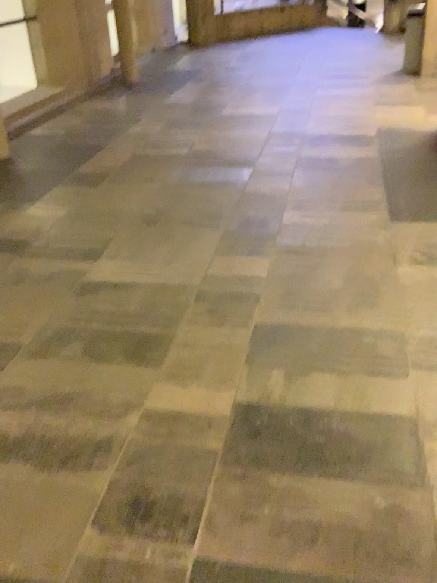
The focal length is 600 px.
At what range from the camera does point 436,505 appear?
166cm

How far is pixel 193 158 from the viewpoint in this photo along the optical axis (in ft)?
15.3

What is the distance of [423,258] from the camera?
296 centimetres

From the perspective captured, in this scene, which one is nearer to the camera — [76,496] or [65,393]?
[76,496]

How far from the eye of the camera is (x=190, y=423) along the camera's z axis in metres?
1.99

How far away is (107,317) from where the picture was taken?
261 cm

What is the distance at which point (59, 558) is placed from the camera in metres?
1.56

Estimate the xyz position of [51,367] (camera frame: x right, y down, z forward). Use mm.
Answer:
(-644, 293, 2304)

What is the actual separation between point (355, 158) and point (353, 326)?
2349 millimetres

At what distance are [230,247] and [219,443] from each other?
1.44 m

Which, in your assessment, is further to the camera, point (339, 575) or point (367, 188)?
point (367, 188)

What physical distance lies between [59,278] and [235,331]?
1012 mm

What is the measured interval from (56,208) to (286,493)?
8.81ft

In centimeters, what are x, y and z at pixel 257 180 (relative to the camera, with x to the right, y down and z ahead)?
(27, -77, 411)

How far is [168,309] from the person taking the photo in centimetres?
264

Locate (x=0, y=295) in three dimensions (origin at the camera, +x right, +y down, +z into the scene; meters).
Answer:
(-1.03, 0.02, 2.82)

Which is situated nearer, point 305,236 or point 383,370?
point 383,370

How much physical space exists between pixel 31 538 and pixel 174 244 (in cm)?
187

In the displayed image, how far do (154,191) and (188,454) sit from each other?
248 centimetres

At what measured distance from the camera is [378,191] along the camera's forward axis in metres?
3.82

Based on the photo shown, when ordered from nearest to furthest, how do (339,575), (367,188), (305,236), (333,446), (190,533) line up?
(339,575) < (190,533) < (333,446) < (305,236) < (367,188)

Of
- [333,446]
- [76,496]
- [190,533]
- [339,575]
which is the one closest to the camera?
[339,575]

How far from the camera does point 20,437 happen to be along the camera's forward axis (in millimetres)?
1968
